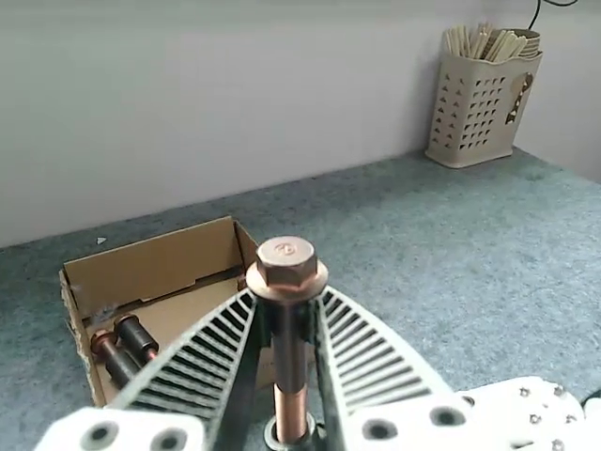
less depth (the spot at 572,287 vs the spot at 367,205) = The spot at 572,287.
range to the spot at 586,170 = 98.4 centimeters.
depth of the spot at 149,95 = 44.2 centimeters.
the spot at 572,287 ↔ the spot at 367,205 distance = 23.7 centimeters.
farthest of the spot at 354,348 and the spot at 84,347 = The spot at 84,347.
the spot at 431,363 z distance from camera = 33.9 centimeters.
